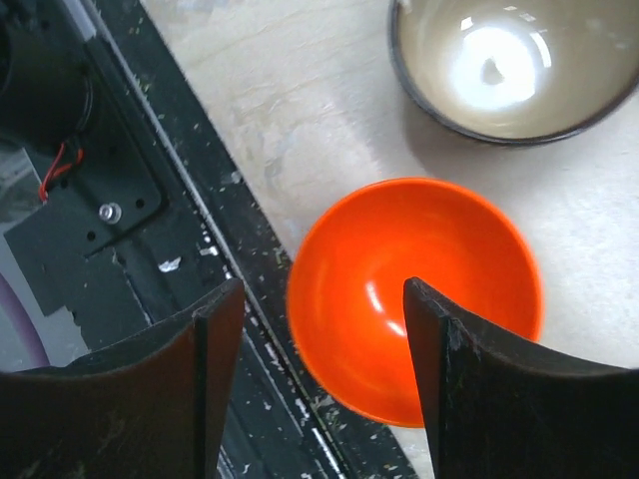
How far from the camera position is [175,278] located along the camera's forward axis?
250mm

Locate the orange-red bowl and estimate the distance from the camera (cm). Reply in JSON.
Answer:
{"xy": [399, 249], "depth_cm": 20.8}

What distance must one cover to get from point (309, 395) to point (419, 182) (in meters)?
0.15

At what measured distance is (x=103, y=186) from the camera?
9.94 inches

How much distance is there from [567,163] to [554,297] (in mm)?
76

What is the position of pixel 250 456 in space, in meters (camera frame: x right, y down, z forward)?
(-0.047, 0.131, 0.240)

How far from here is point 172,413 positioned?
8.0 centimetres

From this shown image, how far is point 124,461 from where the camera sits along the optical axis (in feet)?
0.22

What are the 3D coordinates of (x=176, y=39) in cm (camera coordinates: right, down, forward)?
(-9.9, -13.6, 25.7)

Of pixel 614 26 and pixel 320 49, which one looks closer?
pixel 614 26

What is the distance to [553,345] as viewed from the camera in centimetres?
21.7

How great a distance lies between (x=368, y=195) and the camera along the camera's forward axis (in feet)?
0.60

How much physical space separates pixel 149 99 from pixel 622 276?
0.32 metres

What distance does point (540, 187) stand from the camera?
0.22 m

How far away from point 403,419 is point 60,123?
0.25 metres

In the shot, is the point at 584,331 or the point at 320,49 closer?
the point at 584,331

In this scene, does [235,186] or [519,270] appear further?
[235,186]

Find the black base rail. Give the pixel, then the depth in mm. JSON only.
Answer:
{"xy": [150, 200], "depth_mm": 247}

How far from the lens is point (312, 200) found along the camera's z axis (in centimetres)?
24.1
